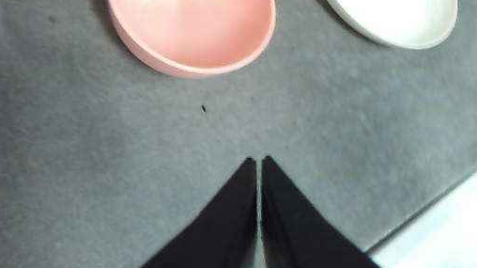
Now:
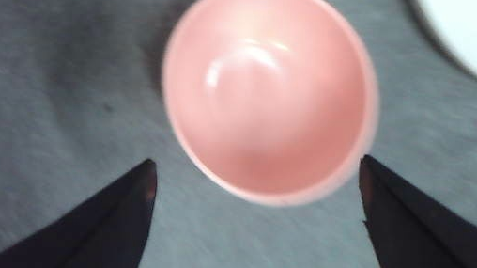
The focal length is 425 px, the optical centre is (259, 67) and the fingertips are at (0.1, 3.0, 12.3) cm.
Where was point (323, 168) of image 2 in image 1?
[232, 61]
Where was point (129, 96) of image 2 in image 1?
[71, 13]
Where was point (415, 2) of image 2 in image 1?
out of view
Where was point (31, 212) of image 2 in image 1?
out of view
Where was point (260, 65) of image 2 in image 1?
out of view
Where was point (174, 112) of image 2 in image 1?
[112, 0]
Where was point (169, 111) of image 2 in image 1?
[110, 1]
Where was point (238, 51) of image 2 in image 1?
out of view
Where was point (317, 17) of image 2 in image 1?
out of view
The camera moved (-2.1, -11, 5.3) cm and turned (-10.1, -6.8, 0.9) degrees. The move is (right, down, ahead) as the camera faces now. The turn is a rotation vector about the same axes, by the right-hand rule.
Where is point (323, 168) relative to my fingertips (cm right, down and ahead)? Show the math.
In image 1: (232, 61)
Lens distortion: small
With the camera's turn undone = (232, 61) rotated by (10.1, 6.8, -0.9) degrees = (282, -15)
Shift in y = -15 - 168 = -183 px
Pixels from centre = -15 - 67 = -82 px
Depth = (focal length * move down - pixels from centre * move ahead) / shift = (425 * (-11) - (-82) * 5.3) / (-183) = (-4675 - (-434.6)) / (-183) = -4240.4 / (-183) = 23.2 cm
Right of the camera = (x - centre x) * depth / focal length = (323 - 259) * 23.2 / 425 = 3.5 cm
Down from the camera = (y - centre y) * depth / focal length = (168 - 67) * 23.2 / 425 = 5.5 cm
From the fingertips = (right, down, depth) - fingertips = (3.5, 5.5, 23.2) - (0.1, 3.0, 12.3) = (3.4, 2.5, 10.9) cm
Between the fingers? no
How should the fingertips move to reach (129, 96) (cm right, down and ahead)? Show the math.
In image 1: (71, 13)
Lens distortion: small
With the camera's turn undone = (71, 13) rotated by (10.1, 6.8, -0.9) degrees = (122, -59)
Shift in y = -59 - 96 = -155 px
Pixels from centre = -59 - 67 = -126 px
Depth = (focal length * move down - pixels from centre * move ahead) / shift = (425 * (-11) - (-126) * 5.3) / (-155) = (-4675 - (-667.8)) / (-155) = -4007.2 / (-155) = 25.9 cm
Right of the camera = (x - centre x) * depth / focal length = (129 - 259) * 25.9 / 425 = -7.9 cm
Down from the camera = (y - centre y) * depth / focal length = (96 - 67) * 25.9 / 425 = 1.8 cm
From the fingertips = (right, down, depth) - fingertips = (-7.9, 1.8, 25.9) - (0.1, 3.0, 12.3) = (-8.0, -1.2, 13.6) cm
Between the fingers? no
